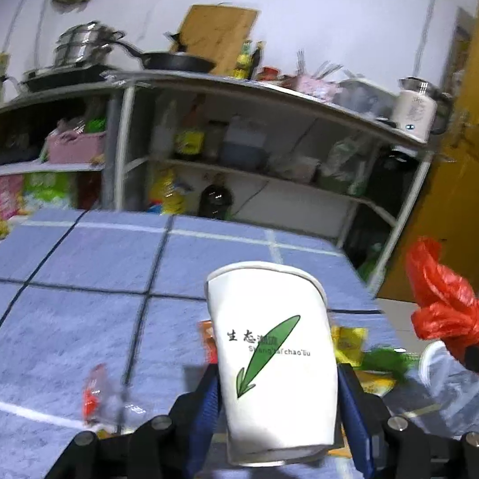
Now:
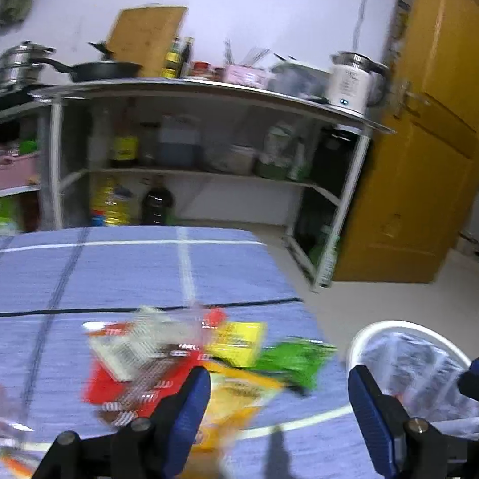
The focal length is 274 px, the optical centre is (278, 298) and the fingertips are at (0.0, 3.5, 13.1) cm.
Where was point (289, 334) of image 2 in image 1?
[379, 341]
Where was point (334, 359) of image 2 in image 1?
[415, 367]
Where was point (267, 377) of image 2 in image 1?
[375, 376]
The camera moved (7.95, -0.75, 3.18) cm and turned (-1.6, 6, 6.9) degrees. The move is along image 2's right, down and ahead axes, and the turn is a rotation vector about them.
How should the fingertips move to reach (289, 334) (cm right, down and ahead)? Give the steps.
Same point in image 1: (379, 341)
Lens distortion: too large to triangulate
Depth ≈ 29.0 cm
Right of the camera = (x − centre x) × depth ÷ focal length = (289 − 278) × 29.0 ÷ 274 = 1.2 cm
Down from the camera = (y − centre y) × depth ÷ focal length = (334 − 298) × 29.0 ÷ 274 = 3.8 cm
From the fingertips = (right, down, depth) − fingertips = (1.2, 3.8, 29.0) − (0.0, 3.5, 13.1) = (1.2, 0.3, 15.9) cm
Between the fingers? no
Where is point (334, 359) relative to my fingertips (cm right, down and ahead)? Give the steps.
Same point in image 1: (415, 367)
Lens distortion: too large to triangulate
Depth ≈ 27.3 cm
Right of the camera ≈ 5.9 cm
Down from the camera ≈ 6.4 cm
From the fingertips = (right, down, depth) − fingertips = (5.9, 6.4, 27.3) − (0.0, 3.5, 13.1) = (5.9, 2.9, 14.2) cm
Between the fingers? no
